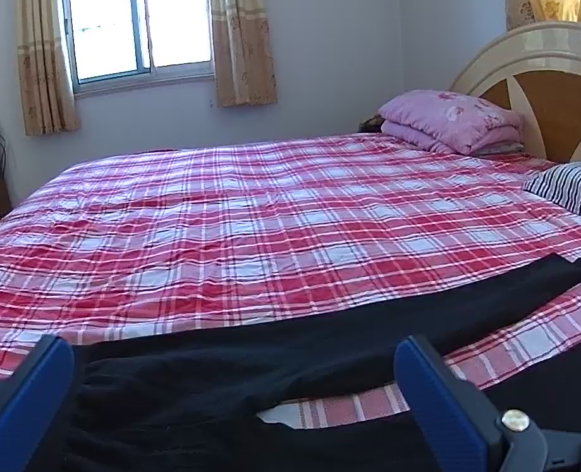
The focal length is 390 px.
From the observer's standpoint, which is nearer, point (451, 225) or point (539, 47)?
point (451, 225)

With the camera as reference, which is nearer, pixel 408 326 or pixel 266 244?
pixel 408 326

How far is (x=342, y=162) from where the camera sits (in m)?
1.263

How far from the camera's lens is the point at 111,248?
731 mm

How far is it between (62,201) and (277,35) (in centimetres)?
181.1

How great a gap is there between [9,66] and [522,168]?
295.1cm

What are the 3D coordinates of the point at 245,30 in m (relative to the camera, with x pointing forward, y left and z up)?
(2.096, 0.237, 1.242)

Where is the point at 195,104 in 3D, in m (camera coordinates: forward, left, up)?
(2.317, 0.595, 0.843)

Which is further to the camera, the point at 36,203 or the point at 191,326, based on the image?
the point at 36,203

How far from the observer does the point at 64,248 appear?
0.708 meters

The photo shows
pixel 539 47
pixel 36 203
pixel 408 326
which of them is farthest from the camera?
pixel 539 47

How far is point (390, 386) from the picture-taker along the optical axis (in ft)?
1.317

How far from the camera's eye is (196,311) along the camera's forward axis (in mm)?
537

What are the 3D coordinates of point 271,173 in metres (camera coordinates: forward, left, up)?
(1.216, 0.059, 0.198)

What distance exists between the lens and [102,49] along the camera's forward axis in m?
2.131

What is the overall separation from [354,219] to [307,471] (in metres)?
0.592

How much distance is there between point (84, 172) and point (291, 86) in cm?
150.4

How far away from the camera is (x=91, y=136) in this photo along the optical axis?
7.389 feet

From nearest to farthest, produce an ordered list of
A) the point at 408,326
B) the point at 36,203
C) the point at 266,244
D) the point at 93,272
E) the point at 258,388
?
the point at 258,388 < the point at 408,326 < the point at 93,272 < the point at 266,244 < the point at 36,203

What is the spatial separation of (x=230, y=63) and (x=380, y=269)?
6.369 ft

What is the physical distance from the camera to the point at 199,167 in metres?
1.277

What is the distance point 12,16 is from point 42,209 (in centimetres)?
200.8

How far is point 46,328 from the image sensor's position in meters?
0.468
